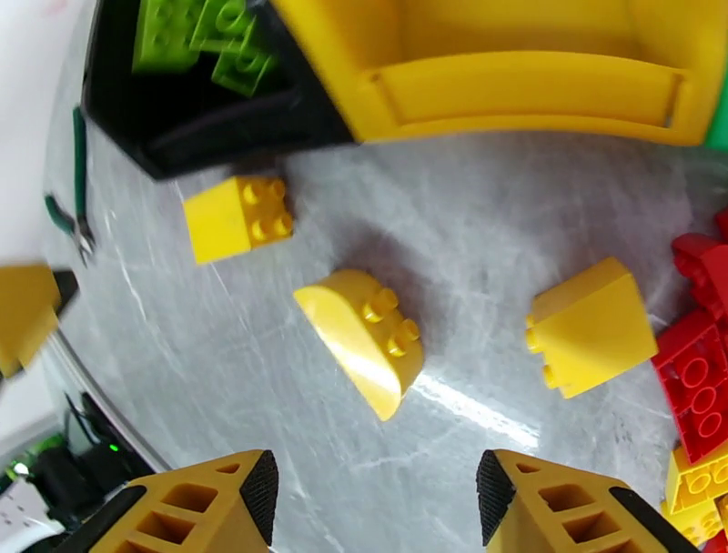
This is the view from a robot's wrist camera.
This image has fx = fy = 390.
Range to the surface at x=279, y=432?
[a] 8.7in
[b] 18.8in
a
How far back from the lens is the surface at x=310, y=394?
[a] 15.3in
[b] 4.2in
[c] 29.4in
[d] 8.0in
d
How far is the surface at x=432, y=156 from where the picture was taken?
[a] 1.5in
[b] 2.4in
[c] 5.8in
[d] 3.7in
c
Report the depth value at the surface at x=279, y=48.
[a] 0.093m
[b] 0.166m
a
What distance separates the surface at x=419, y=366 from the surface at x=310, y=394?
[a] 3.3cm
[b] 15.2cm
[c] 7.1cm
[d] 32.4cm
c
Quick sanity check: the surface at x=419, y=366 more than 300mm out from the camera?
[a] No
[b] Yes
a
